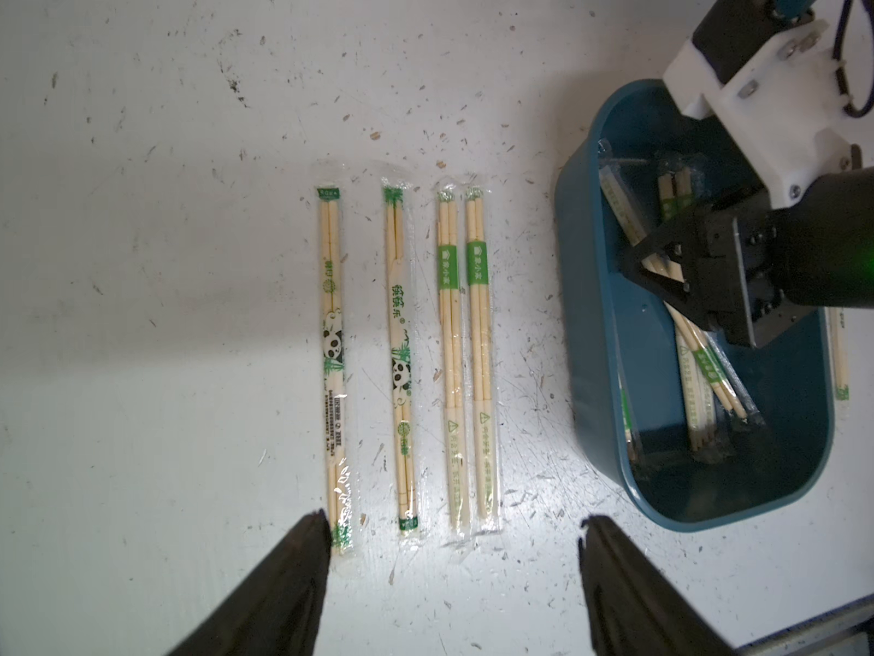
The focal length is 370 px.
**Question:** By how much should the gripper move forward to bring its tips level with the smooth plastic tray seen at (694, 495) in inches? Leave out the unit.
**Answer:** 3.9

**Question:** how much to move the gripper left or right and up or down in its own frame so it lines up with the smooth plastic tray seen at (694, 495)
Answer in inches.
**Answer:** right: 5.9, down: 4.2

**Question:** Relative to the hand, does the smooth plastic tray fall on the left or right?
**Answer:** right

